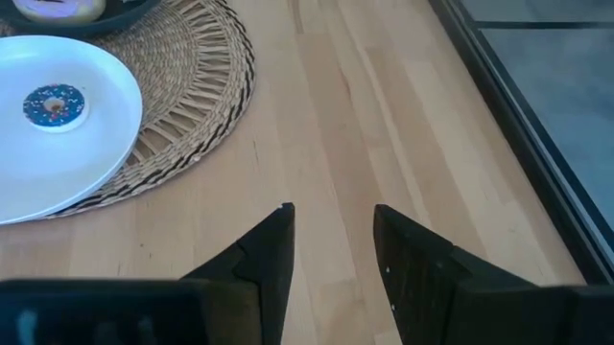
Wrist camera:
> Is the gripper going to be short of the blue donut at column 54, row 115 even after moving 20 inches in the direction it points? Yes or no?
No
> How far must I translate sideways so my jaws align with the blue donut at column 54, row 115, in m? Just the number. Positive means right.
-0.24
